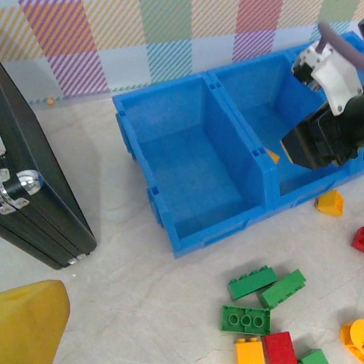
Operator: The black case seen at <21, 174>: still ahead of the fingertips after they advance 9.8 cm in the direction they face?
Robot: yep
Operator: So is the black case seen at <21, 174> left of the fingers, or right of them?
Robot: left
